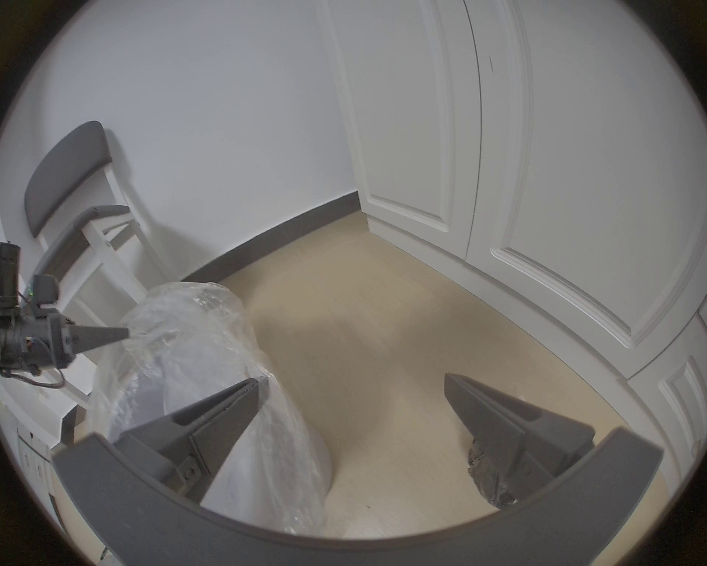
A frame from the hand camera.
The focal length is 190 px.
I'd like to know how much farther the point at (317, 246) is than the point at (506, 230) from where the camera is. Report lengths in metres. 0.453 m
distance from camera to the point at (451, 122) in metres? 0.228 m
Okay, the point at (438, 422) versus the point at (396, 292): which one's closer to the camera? The point at (438, 422)
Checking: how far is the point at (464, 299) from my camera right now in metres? 0.404 m
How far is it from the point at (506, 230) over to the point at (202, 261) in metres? 0.900 m
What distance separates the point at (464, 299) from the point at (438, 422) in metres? 0.271 m
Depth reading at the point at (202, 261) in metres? 0.610 m
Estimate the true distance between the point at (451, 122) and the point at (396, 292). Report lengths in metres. 0.370 m
